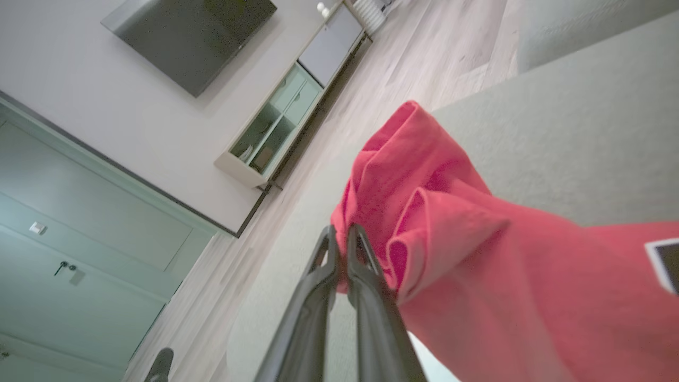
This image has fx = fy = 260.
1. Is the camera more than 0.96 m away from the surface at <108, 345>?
yes
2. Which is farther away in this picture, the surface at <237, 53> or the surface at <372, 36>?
Farther: the surface at <372, 36>
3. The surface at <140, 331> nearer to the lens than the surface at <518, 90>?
no
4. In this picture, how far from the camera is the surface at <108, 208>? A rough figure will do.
About 2.4 m.
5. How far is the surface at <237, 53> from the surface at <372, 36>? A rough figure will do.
roughly 1.6 m
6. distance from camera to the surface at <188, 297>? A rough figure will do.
2.3 m, roughly.
